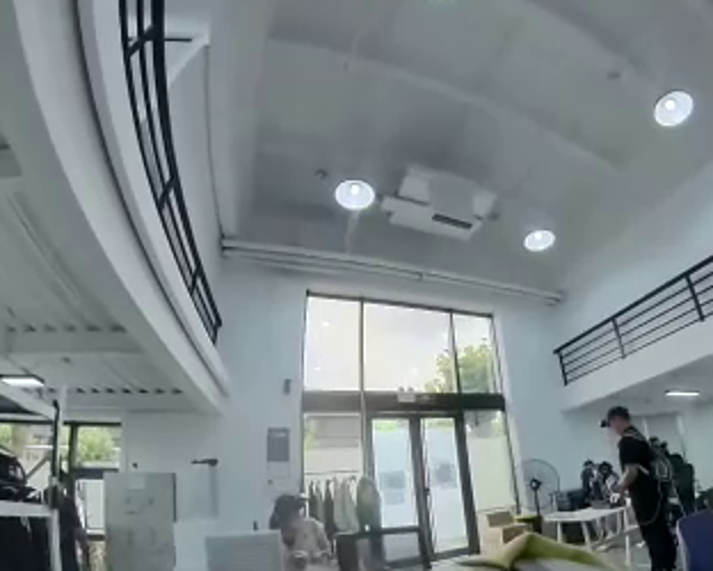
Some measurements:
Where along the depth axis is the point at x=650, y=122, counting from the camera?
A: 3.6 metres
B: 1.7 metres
A: 3.6 metres
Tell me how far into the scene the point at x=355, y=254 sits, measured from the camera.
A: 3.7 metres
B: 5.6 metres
B: 5.6 metres
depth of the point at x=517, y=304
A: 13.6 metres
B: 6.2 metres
B: 6.2 metres
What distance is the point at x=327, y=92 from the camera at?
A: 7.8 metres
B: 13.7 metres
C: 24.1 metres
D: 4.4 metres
D: 4.4 metres
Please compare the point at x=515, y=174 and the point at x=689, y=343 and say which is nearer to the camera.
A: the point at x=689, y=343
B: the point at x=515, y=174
A: the point at x=689, y=343
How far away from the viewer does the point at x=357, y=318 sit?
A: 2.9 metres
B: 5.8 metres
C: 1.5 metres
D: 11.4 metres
B: 5.8 metres
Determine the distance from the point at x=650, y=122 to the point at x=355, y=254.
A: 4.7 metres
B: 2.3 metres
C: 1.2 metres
A: 4.7 metres
